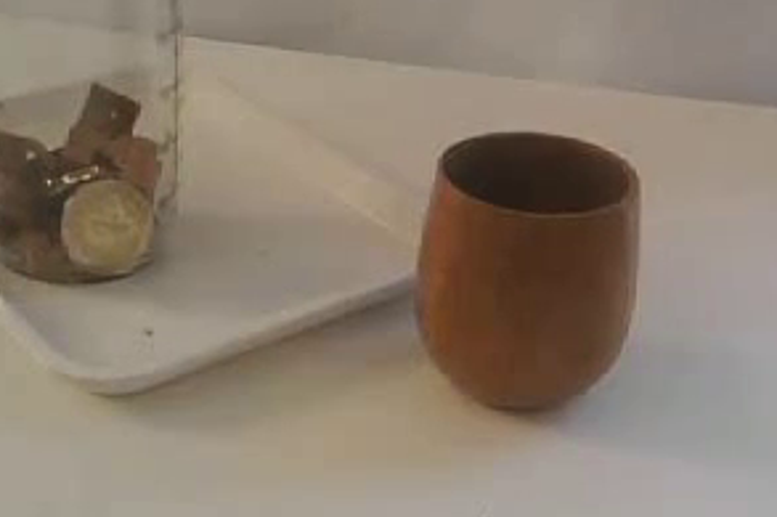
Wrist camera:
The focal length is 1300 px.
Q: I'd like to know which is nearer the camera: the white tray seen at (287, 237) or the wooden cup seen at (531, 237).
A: The wooden cup is the nearer one.
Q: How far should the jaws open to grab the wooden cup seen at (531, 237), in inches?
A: Around 2.8 inches, I'd say.
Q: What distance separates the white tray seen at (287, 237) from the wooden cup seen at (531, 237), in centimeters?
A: Close to 17.2 centimeters.
